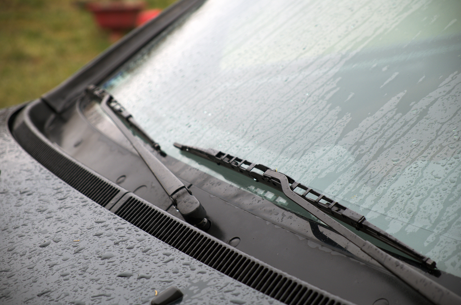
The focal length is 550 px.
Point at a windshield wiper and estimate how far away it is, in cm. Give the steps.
Location: (152, 160)
Endpoints: (94, 86), (206, 229)
Size in the image = √((206 - 94)² + (229 - 86)²) = 182 px
Real size ≈ 36.0 cm
Depth = focal length × real size / size in the image = 550 × 36.0 / 182 = 108.8 cm
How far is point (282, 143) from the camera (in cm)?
106.9
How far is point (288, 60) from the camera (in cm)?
122.0
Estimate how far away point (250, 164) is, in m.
1.036
